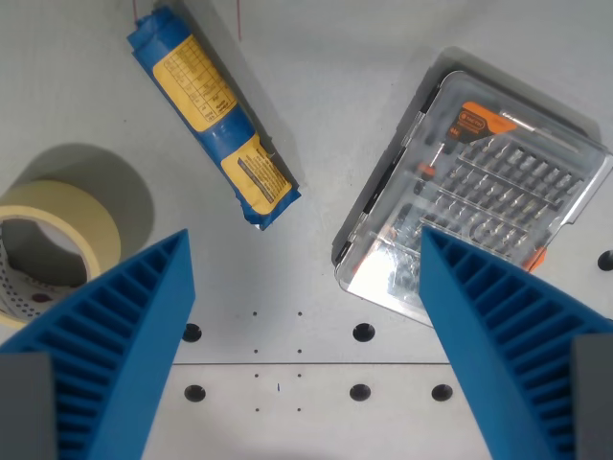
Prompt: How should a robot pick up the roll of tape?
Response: It should place one finger inside the central hole and the other outside, then grip the wall of the roll gently.

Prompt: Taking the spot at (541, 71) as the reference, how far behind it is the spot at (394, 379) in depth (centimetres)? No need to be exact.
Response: Around 10 centimeters.

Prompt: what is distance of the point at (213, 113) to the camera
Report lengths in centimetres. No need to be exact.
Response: Around 37 centimeters.

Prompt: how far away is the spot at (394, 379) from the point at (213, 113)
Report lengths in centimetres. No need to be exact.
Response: Around 27 centimeters.

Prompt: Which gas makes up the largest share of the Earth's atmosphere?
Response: Nitrogen.

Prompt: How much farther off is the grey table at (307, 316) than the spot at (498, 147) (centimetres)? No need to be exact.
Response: Around 8 centimeters.

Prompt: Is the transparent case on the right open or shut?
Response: It is shut.

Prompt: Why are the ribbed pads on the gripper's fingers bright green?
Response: The ribbed pads on the gripper's fingers are blue rather than green.

